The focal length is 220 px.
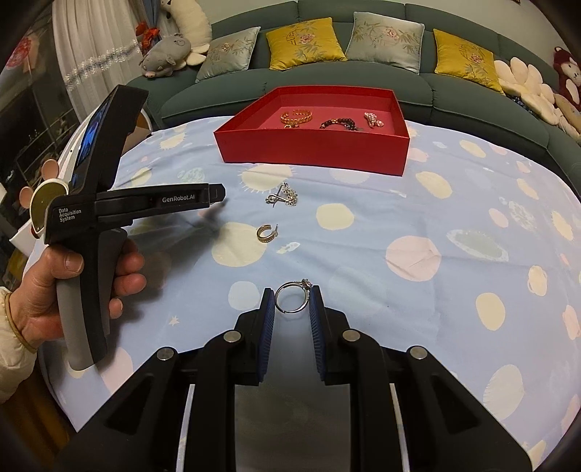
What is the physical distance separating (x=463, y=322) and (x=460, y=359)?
0.027m

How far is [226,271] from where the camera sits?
17.5cm

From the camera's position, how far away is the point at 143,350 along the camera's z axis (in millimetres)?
133

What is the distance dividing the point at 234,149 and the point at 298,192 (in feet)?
0.377

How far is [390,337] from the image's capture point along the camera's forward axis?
0.403ft

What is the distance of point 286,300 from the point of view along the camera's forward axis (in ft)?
0.501

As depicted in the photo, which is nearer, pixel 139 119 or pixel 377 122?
pixel 377 122

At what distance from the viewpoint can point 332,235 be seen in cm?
18.4

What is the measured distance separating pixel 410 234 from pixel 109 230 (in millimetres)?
224

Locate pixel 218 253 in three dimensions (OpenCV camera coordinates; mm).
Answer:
(-63, 16, 188)

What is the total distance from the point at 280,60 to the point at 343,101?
35.12 inches

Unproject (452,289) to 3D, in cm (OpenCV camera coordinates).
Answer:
(12.1, 4.1, 13.3)

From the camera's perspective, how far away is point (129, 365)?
0.124 metres

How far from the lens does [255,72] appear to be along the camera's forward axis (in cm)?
91.4

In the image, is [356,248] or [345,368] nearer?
[345,368]

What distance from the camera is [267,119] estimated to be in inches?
14.96

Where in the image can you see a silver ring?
(293, 298)
